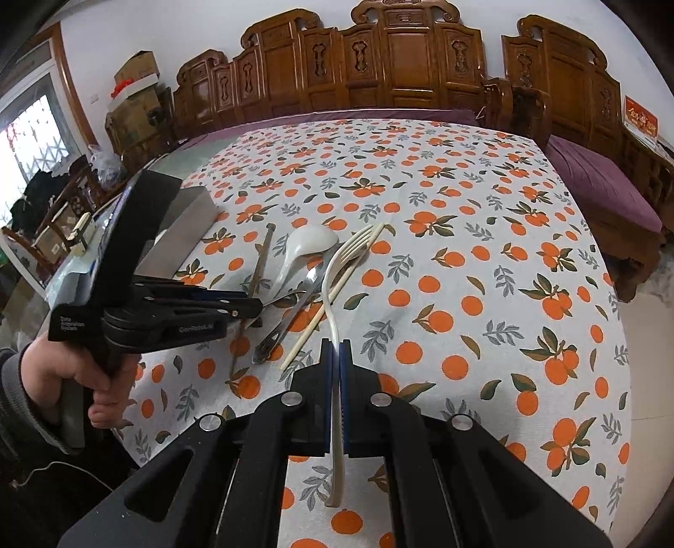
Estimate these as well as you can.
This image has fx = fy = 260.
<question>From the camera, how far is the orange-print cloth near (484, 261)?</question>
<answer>approximately 0.238m</answer>
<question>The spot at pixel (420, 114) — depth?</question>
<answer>approximately 0.921m</answer>
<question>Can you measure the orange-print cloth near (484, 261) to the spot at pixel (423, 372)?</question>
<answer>approximately 0.137m</answer>
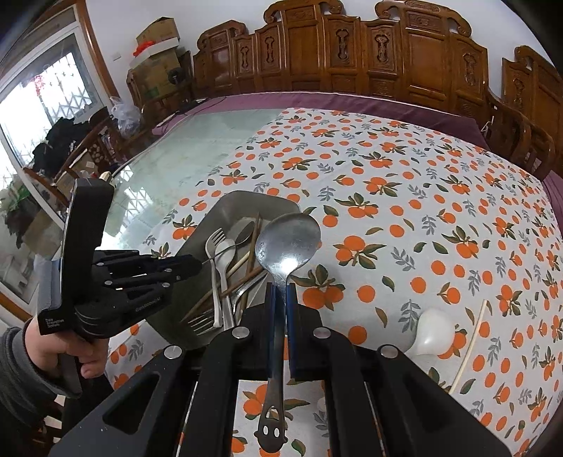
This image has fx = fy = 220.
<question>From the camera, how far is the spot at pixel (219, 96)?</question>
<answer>approximately 1.450m</answer>
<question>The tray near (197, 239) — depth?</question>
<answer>approximately 0.271m</answer>
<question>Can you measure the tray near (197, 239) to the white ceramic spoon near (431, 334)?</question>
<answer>approximately 0.298m</answer>
